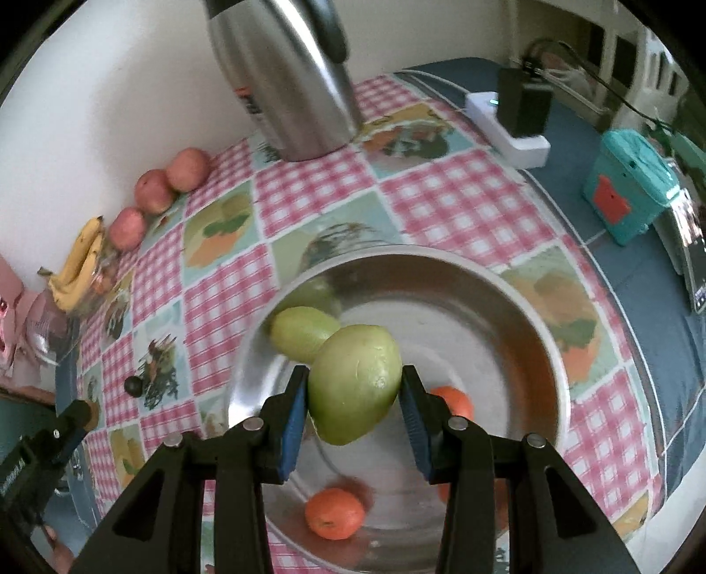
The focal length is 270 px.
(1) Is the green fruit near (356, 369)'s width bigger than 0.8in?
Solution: yes
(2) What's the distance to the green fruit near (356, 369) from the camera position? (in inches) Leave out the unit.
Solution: 4.0
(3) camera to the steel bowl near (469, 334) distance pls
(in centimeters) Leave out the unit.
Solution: 17.8
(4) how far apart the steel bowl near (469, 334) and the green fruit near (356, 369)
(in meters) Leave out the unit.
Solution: 0.112
